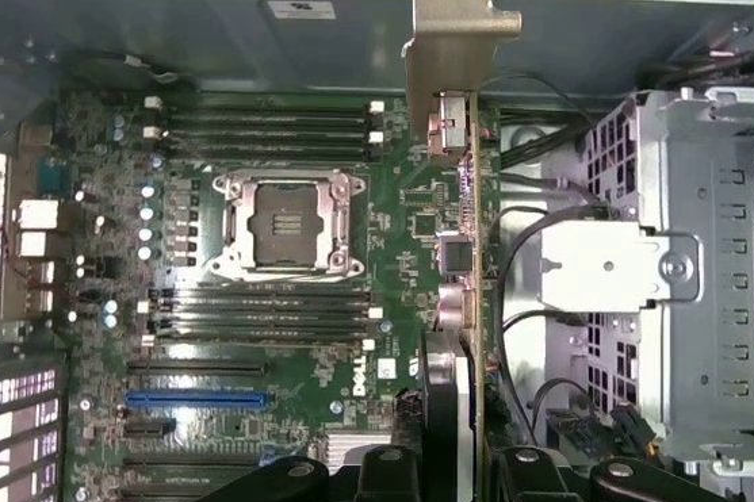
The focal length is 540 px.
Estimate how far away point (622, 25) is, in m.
0.255
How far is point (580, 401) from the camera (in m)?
0.365
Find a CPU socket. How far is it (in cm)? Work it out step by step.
Location: (286, 229)
Opposite edges: (224, 224), (350, 226)
Span in the image = sqrt((350 - 224)^2 + (226 - 224)^2) = 126 px
Physical span: about 8.4 cm
Distance = focal length * physical span / span in the image = 540 * 8.4 / 126 = 36.0 cm
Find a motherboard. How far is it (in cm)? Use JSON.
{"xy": [259, 252], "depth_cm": 35.5}
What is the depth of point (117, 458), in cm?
34.8
